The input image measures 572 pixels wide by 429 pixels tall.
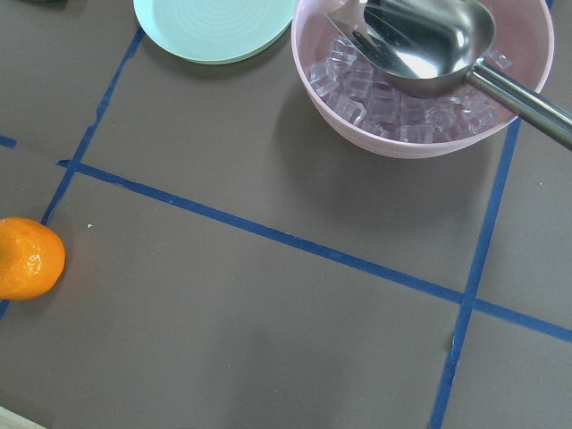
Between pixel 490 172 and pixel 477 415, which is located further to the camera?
pixel 490 172

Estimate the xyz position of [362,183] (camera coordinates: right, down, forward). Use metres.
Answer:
(0.072, -0.028, 0.395)

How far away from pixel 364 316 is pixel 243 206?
15.1cm

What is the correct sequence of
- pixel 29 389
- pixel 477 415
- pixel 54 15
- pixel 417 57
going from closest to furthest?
pixel 417 57 < pixel 477 415 < pixel 29 389 < pixel 54 15

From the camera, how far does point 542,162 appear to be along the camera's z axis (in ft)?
1.267

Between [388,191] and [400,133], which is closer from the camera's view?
[400,133]

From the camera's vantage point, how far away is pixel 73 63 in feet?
1.492

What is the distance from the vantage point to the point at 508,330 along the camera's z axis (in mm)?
355

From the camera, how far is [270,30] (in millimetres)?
435

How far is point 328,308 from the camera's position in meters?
0.371

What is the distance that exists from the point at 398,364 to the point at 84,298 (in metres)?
0.293

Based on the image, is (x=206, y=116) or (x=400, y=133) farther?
(x=206, y=116)

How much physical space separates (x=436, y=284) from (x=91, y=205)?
0.339 m

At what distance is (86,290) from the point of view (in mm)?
392

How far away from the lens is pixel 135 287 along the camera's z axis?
0.389 metres

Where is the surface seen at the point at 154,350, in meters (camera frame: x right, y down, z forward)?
(-0.120, 0.125, 0.374)

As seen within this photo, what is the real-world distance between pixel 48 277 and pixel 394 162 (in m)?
0.336

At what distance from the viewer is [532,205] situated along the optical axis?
0.378m

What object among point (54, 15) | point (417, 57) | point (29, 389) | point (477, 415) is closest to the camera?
point (417, 57)

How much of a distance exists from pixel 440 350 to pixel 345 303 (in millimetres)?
89

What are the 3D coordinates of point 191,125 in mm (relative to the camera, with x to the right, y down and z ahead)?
(-98, -90, 425)

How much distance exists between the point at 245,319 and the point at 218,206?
0.111 meters

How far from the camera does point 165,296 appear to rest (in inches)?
15.17
